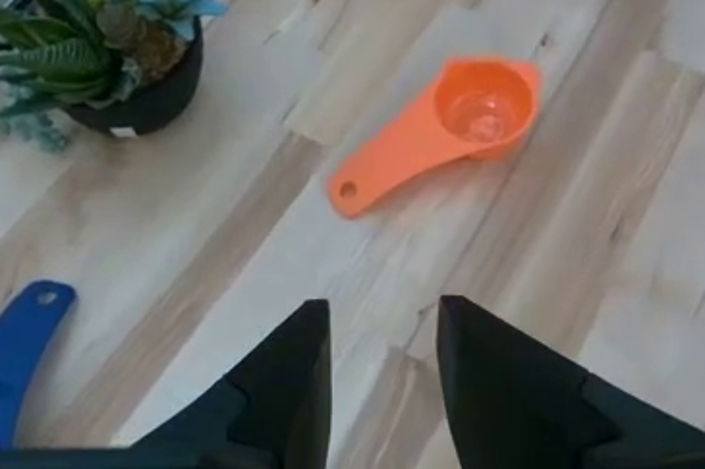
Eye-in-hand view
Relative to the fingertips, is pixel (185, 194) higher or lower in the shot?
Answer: higher
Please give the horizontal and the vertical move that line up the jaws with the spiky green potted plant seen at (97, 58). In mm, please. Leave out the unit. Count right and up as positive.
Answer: -127, 23
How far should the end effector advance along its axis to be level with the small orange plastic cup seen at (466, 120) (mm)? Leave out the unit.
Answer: 283
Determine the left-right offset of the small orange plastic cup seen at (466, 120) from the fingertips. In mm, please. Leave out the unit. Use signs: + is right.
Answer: 75
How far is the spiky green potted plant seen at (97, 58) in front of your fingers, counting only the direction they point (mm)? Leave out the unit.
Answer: 231
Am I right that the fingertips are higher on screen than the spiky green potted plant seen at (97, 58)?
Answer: no
